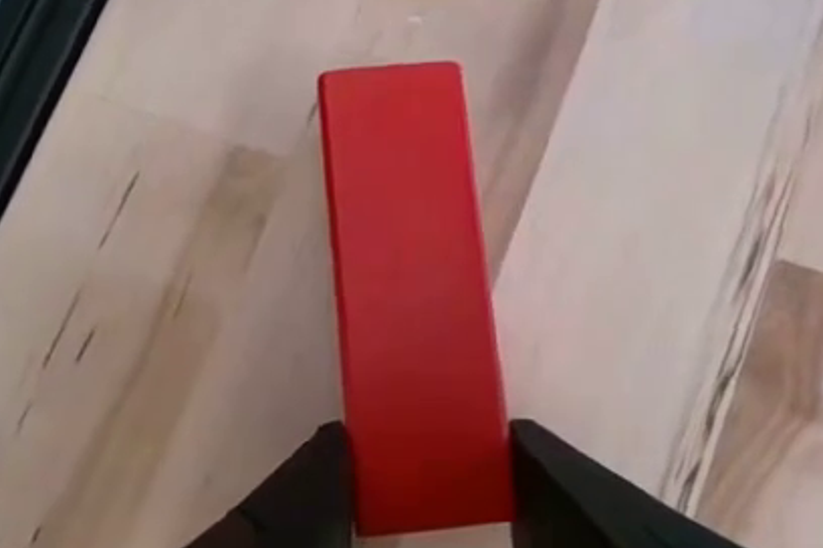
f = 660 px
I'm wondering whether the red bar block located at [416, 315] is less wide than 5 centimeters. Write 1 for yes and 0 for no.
1
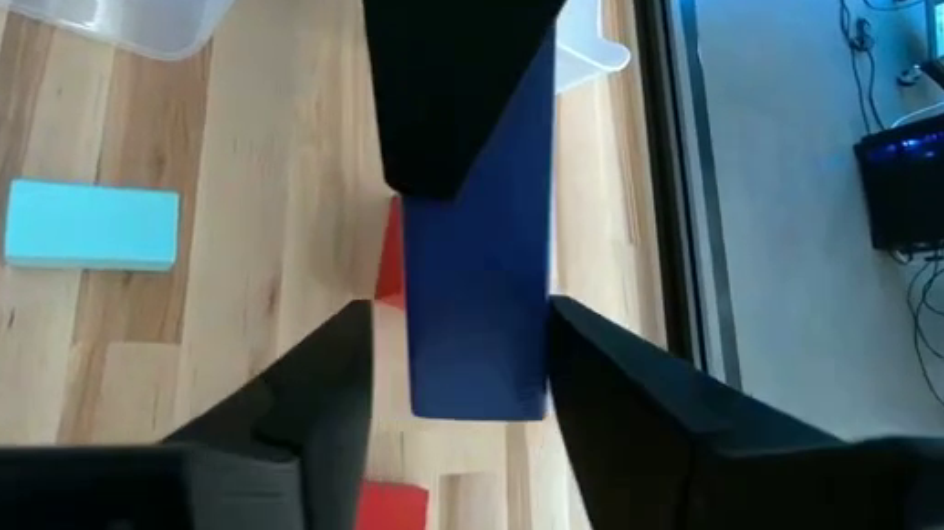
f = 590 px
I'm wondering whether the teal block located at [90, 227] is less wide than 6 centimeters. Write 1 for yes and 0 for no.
1
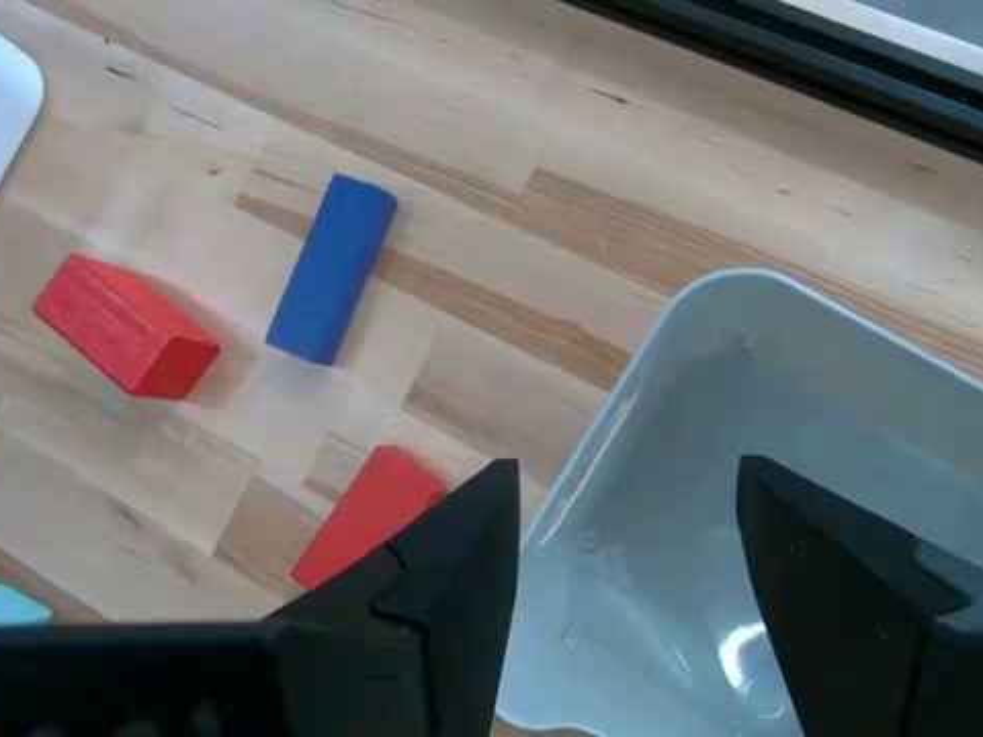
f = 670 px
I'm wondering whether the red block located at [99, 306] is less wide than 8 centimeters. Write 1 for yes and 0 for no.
1
